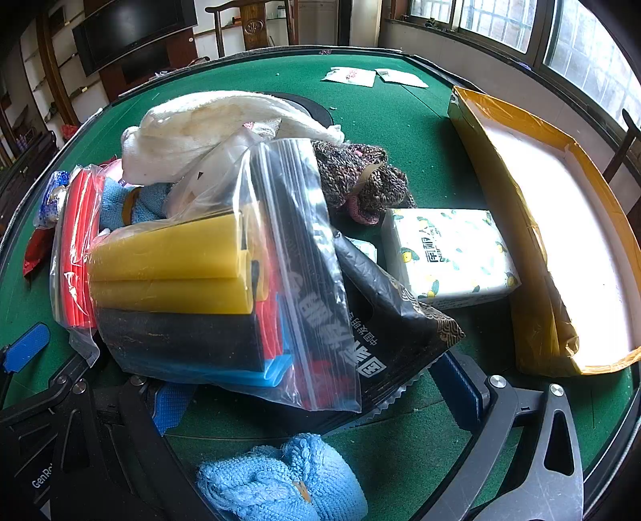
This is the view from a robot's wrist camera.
<question>Where along the depth axis is the white cloth located at 208,128, counting from the camera in centimetres?</question>
<answer>8.8 centimetres.</answer>
<question>the black foil pouch located at 385,321 further than 20 centimetres from cam
Write 1 for yes and 0 for no.</question>
<answer>0</answer>
<question>Let me know the depth of point 420,131. Report lengths in centimetres.</question>
<answer>21.7 centimetres.</answer>
